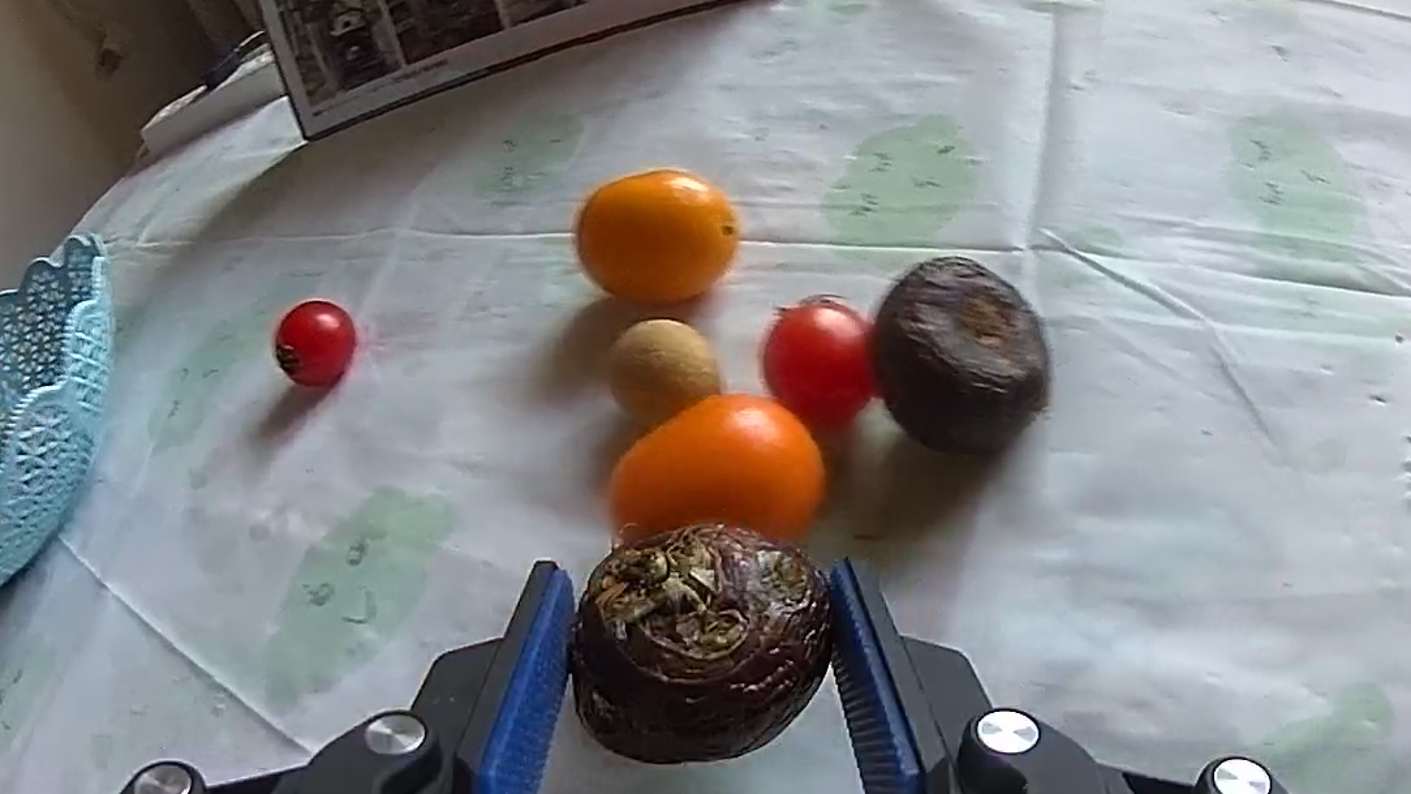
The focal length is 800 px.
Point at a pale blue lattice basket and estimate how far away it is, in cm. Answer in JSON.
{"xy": [44, 367], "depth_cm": 31.5}
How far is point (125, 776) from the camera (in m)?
0.16
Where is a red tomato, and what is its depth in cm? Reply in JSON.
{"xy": [812, 360], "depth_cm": 16.6}
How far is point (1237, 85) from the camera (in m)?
0.21
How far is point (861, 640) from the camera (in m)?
0.10
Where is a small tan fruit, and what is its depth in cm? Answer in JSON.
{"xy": [659, 367], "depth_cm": 17.8}
